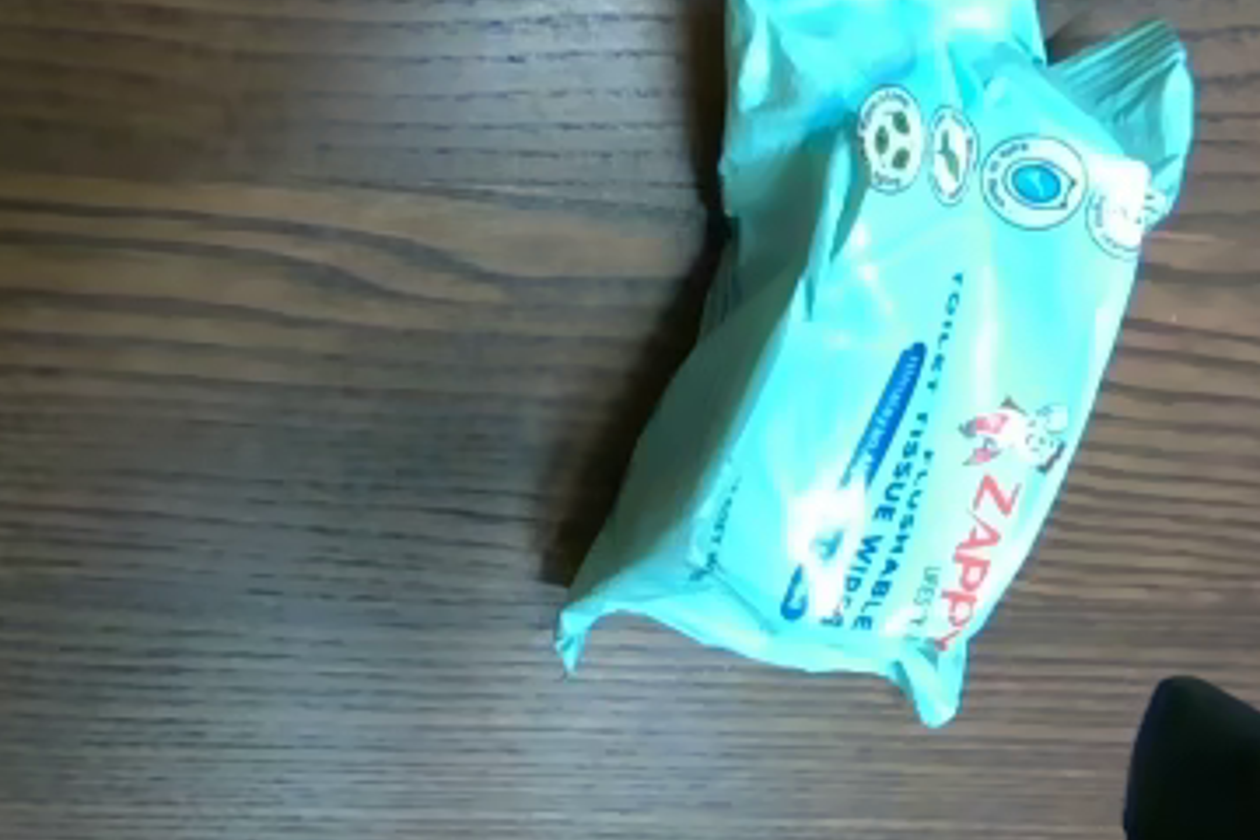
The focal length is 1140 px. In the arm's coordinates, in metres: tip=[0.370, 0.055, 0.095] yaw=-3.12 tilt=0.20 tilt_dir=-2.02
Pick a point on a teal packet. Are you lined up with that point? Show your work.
Teal packet: pixel (953, 176)
Spot straight below the gripper: (452, 367)
Offset right in the image: about 0.069 m
Offset up in the image: about 0.038 m
Image right, in the arm's axes = (cos(yaw), sin(yaw)) = (cos(-3.12), sin(-3.12)) = (-1.000, -0.022)
Image up, in the arm's axes = (-sin(yaw), cos(yaw)) = (0.022, -1.000)
Move = offset right * image right + offset up * image up = 0.069 * (-1.000, -0.022) + 0.038 * (0.022, -1.000) = (-0.068, -0.040) m
Goal = tip + move = (0.370, 0.055) + (-0.068, -0.040) = (0.302, 0.015) m
Length of the move = sqrt((-0.068)^2 + (-0.040)^2) = 0.079 m
Lined up (within 0.02 m)? 0.079 >= 0.02, so no
